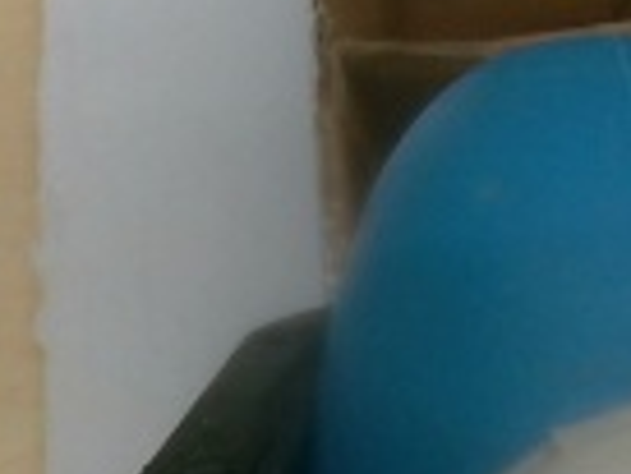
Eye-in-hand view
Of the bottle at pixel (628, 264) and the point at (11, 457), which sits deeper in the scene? I'd go with the point at (11, 457).
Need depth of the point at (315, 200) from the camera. It's roughly 0.358 m from the lens.
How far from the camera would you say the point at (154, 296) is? I'd say 0.368 m.
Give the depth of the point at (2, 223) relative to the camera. Close to 0.392 m.
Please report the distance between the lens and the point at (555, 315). About 0.072 m.
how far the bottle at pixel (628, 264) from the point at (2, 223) Just about 0.346 m.
